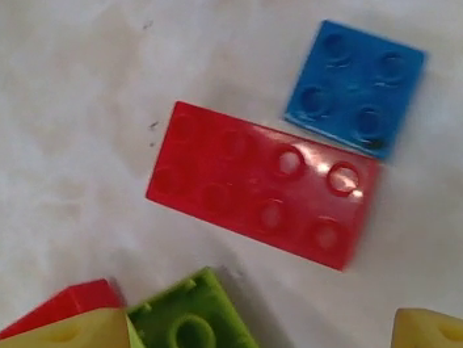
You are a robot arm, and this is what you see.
If the two objects switched spots, which would shift left in the camera's view, the blue brick @ <358, 78> or the red lego @ <282, 189>?

the blue brick

If a scanner read the photo column by column starting from the right, which would it reach first: the red lego @ <282, 189> or the blue brick @ <358, 78>?

the blue brick

